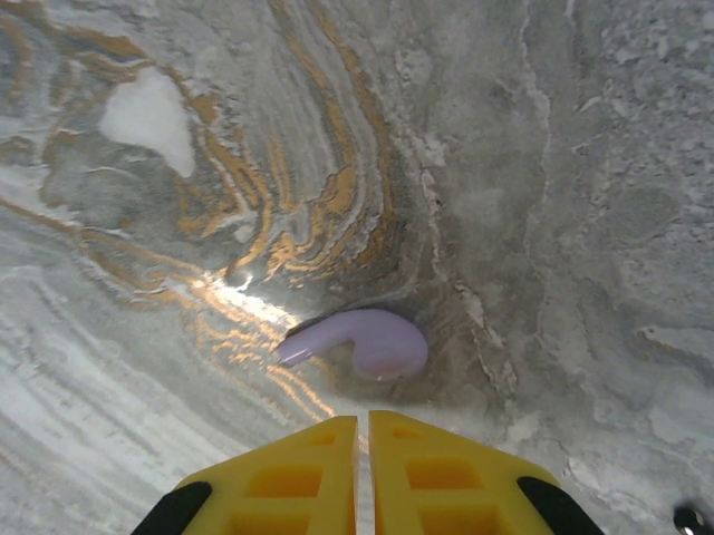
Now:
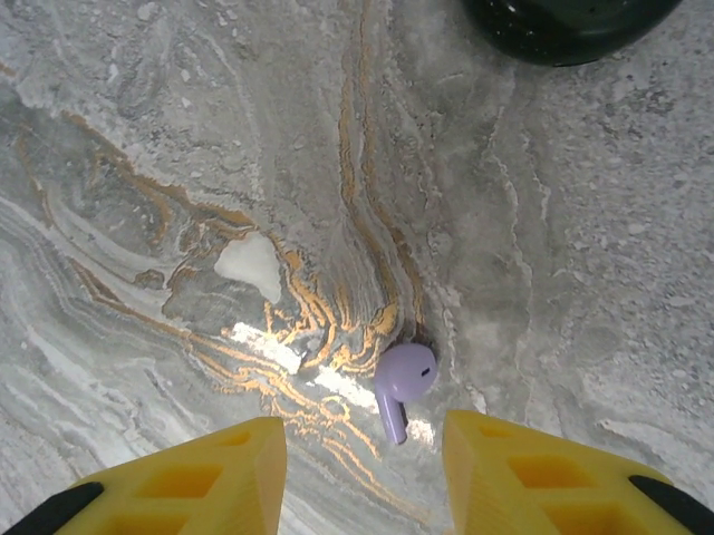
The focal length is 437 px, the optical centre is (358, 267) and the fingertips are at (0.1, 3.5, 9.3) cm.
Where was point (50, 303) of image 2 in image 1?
out of view
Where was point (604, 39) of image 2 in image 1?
out of view
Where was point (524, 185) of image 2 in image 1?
out of view
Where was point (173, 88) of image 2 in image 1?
out of view
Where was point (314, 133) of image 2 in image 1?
out of view
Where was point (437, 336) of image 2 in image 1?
[414, 212]
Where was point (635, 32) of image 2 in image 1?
out of view
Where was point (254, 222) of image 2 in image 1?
[147, 52]
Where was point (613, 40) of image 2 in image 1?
out of view
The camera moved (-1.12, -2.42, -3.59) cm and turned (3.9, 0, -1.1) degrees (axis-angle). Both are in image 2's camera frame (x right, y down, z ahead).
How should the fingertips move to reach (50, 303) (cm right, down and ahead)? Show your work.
In image 1: out of view, so can't triangulate
Depth by eye ≈ 14.1 cm
Right of the camera ≈ -10.1 cm
Down from the camera ≈ 1.2 cm
From the fingertips = (right, down, depth) − fingertips = (-10.1, 1.2, 14.1) − (0.1, 3.5, 9.3) = (-10.2, -2.3, 4.8) cm
Between the fingers? no
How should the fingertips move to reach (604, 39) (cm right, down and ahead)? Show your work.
In image 1: out of view, so can't triangulate
Depth by eye ≈ 8.5 cm
Right of the camera = (x − centre x) × depth / focal length = (604 − 358) × 8.5 / 437 = 4.8 cm
Down from the camera = (y − centre y) × depth / focal length = (39 − 267) × 8.5 / 437 = -4.4 cm
From the fingertips = (right, down, depth) − fingertips = (4.8, -4.4, 8.5) − (0.1, 3.5, 9.3) = (4.7, -7.9, -0.8) cm
Between the fingers? no
